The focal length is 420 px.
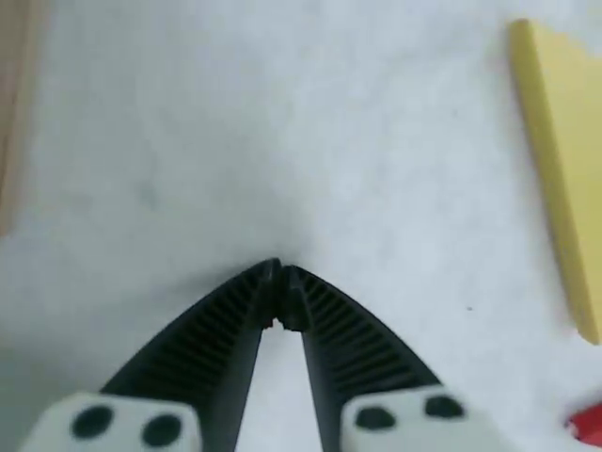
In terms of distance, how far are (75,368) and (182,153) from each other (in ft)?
0.242

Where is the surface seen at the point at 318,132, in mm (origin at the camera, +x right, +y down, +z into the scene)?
(2, -29, 129)

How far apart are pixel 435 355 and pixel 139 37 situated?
0.138 metres

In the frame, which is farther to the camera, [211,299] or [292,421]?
[292,421]

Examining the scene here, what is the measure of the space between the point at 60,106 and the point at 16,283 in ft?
0.170

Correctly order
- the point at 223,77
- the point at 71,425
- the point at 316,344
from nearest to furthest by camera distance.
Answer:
the point at 71,425 → the point at 316,344 → the point at 223,77

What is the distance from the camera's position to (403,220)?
0.458ft

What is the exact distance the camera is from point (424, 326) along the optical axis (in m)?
0.150

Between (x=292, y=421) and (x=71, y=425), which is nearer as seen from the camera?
(x=71, y=425)

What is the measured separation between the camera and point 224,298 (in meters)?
0.110

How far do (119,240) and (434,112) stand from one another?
103 mm

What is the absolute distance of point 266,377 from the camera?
5.63 inches

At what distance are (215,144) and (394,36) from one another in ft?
0.204

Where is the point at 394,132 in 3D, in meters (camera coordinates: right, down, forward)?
(0.026, -0.029, 0.133)

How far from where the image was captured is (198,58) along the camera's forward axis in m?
0.118

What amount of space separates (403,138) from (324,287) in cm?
5.4

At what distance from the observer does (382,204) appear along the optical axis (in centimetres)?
13.7

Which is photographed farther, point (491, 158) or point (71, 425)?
point (491, 158)

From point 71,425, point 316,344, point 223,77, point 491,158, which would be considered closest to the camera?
point 71,425

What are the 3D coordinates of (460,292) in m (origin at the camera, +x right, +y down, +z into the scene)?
(0.053, 0.023, 0.150)

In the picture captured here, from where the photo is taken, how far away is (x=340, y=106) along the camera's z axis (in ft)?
0.421

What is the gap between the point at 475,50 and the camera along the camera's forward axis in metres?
0.133

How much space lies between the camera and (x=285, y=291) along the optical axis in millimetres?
121
